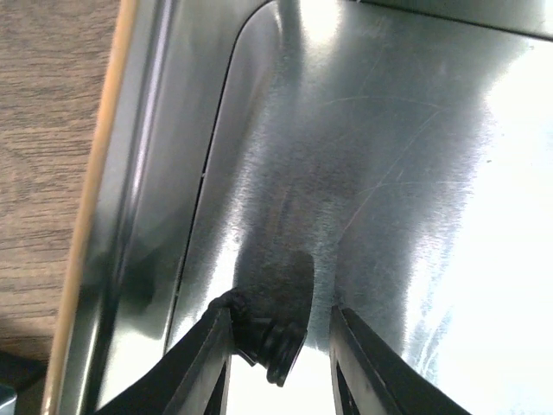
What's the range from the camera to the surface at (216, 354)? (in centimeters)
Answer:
Roughly 8.3 centimeters from the viewpoint.
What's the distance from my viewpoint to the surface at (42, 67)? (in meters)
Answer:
That's 0.109 meters.
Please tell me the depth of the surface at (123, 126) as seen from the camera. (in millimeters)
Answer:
The camera is 53 millimeters from the surface at (123, 126).
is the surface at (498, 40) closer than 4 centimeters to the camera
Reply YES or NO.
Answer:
NO
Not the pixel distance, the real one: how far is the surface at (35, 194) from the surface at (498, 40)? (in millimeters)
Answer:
About 151 millimeters.
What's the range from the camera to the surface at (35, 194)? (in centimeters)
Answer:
Maybe 11.4 centimeters.
